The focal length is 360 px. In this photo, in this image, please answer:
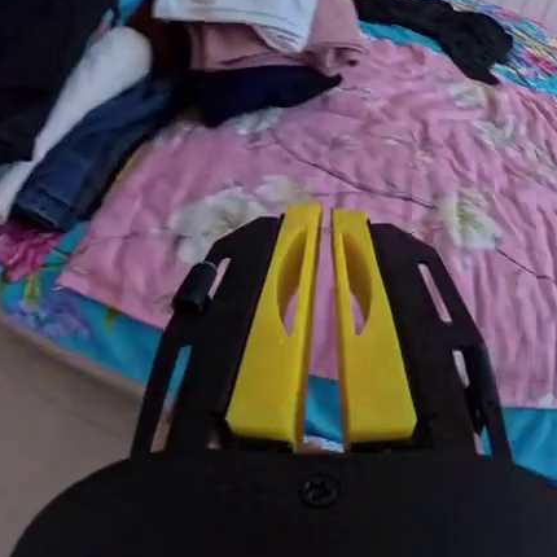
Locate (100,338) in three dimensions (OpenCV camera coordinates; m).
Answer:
(-0.219, 0.080, 0.430)

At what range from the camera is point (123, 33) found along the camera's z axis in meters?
0.447

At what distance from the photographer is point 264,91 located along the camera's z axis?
508 mm

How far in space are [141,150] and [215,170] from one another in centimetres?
13.1

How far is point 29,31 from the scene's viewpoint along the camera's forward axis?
0.287 m

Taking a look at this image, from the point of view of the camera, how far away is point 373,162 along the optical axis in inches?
20.59

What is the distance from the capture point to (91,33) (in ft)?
1.117

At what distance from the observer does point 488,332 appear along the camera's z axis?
39.2 centimetres

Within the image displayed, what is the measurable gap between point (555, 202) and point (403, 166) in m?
0.320

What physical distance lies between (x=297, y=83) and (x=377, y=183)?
0.749ft

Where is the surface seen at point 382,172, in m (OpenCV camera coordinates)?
(0.154, -0.154, 0.511)

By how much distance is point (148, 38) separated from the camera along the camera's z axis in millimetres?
482

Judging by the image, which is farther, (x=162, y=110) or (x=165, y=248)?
(x=162, y=110)

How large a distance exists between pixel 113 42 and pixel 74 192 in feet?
0.746

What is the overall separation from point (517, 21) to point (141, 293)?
85.73 inches

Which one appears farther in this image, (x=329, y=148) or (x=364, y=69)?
(x=364, y=69)

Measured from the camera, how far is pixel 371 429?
6.6 centimetres

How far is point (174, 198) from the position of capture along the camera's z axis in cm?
46.0

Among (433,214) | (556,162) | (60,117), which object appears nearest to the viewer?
(60,117)

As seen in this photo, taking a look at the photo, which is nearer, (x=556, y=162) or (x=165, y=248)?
(x=165, y=248)

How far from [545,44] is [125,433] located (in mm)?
2233

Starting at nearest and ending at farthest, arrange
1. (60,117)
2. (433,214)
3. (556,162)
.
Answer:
(60,117) → (433,214) → (556,162)

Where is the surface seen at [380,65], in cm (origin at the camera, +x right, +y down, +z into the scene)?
(22.7, -48.4, 71.8)
